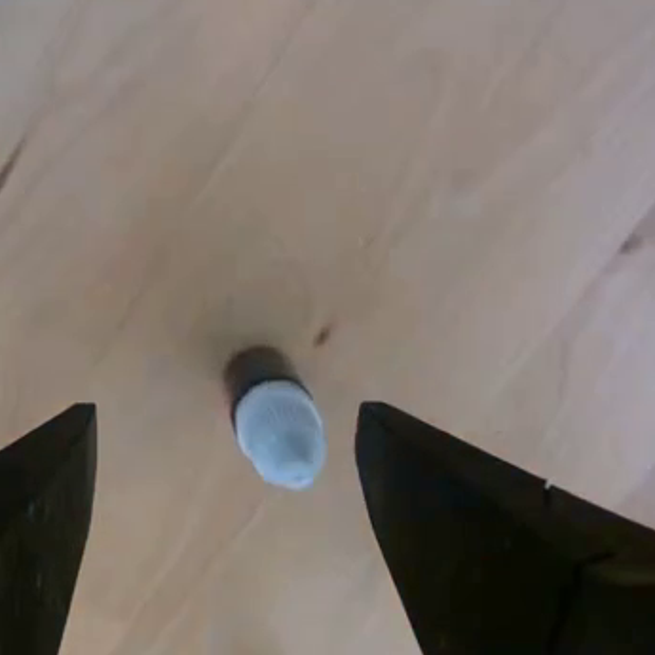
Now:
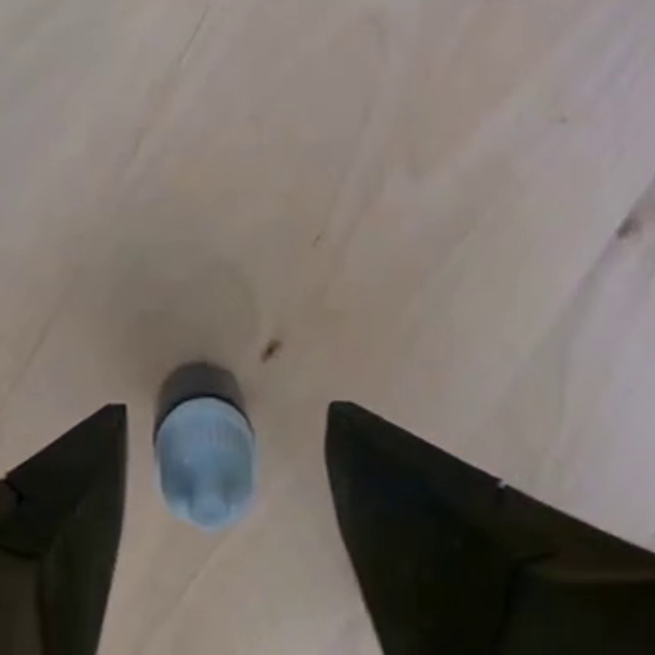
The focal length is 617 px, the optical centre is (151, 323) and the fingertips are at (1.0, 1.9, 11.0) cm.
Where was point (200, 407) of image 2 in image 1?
[274, 387]
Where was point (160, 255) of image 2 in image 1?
[231, 253]
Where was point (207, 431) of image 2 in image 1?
[281, 408]
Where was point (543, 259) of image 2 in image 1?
[557, 268]
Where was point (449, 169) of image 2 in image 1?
[484, 190]
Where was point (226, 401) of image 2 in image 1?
[295, 382]
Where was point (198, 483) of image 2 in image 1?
[280, 451]
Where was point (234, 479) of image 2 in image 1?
[307, 448]
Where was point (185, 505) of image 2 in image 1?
[273, 470]
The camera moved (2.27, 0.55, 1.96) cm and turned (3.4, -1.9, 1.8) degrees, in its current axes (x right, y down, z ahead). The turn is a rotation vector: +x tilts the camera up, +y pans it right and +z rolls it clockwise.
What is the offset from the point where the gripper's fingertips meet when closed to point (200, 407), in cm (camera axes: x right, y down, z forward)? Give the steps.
Same point in image 1: (274, 387)
Lens distortion: small
Corrected for the turn = (274, 387) rotated by (-3.4, 1.9, -1.8) degrees = (299, 421)
Parallax in x = 299 - 200 = 99 px
Pixels from centre = 299 - 151 = 148 px
Depth = (focal length * move right - pixels from centre * move ahead) / parallax = (617 * 2.27 - 148 * 1.96) / 99 = (1400.59 - 290.08) / 99 = 1110.51 / 99 = 11.2 cm
Right of the camera = (x - centre x) * depth / focal length = (200 - 151) * 11.2 / 617 = 0.9 cm
Down from the camera = (y - centre y) * depth / focal length = (407 - 323) * 11.2 / 617 = 1.5 cm
Offset = (right, down, depth) - fingertips = (0.9, 1.5, 11.2) - (1.0, 1.9, 11.0) = (-0.1, -0.4, 0.2) cm
Between the fingers? yes
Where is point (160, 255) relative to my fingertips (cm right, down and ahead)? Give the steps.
Same point in image 1: (231, 253)
Lens distortion: small
Corrected for the turn = (231, 253) rotated by (-3.4, 1.9, -1.8) degrees = (250, 287)
Parallax in x = 250 - 160 = 90 px
Pixels from centre = 250 - 151 = 99 px
Depth = (focal length * move right - pixels from centre * move ahead) / parallax = (617 * 2.27 - 99 * 1.96) / 90 = (1400.59 - 194.04) / 90 = 1206.55 / 90 = 13.4 cm
Right of the camera = (x - centre x) * depth / focal length = (160 - 151) * 13.4 / 617 = 0.2 cm
Down from the camera = (y - centre y) * depth / focal length = (255 - 323) * 13.4 / 617 = -1.5 cm
Offset = (right, down, depth) - fingertips = (0.2, -1.5, 13.4) - (1.0, 1.9, 11.0) = (-0.8, -3.4, 2.4) cm
Between the fingers? no
